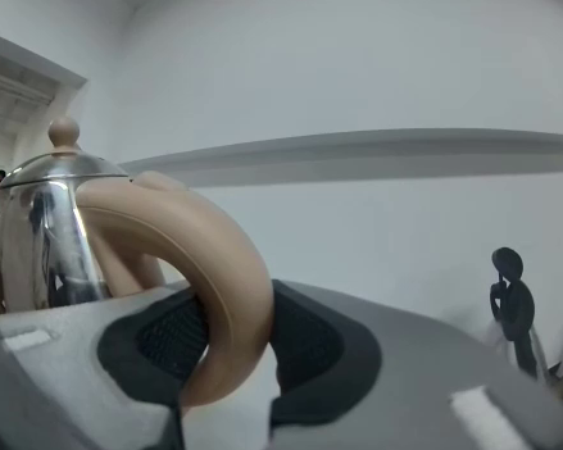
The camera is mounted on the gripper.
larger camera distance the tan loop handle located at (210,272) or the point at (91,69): the point at (91,69)
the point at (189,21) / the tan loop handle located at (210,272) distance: 1416 millimeters
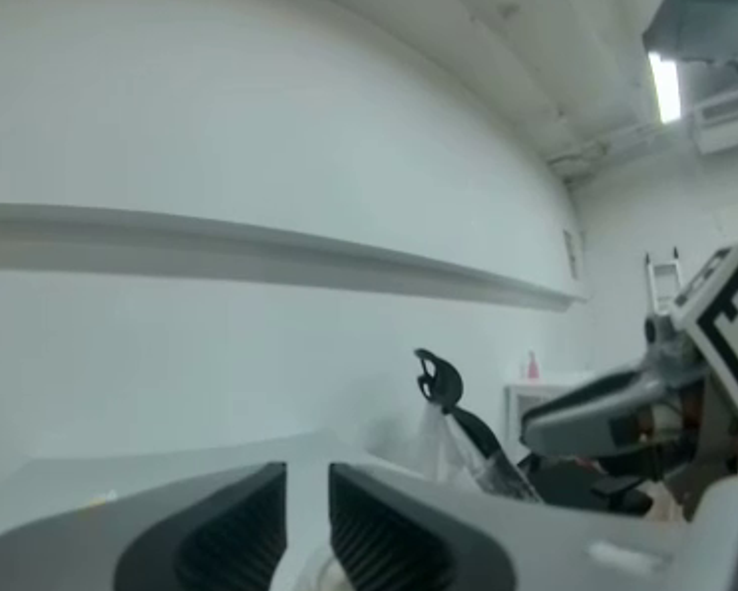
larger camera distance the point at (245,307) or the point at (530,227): the point at (530,227)
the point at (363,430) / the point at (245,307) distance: 713 millimeters
